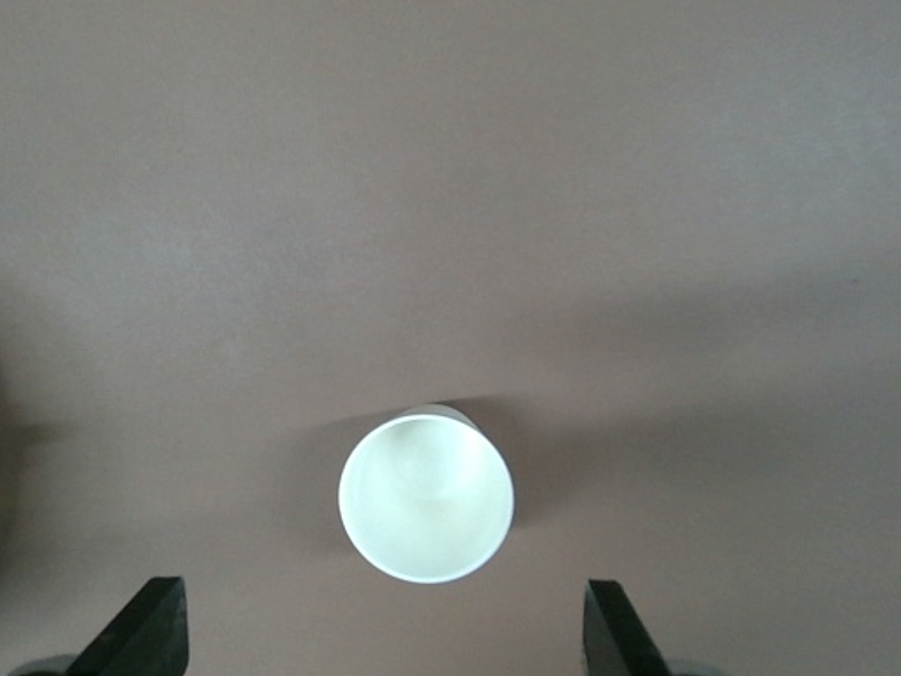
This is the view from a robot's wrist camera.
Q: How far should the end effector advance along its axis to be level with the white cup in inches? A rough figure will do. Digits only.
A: 8
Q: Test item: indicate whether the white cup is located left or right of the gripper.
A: right
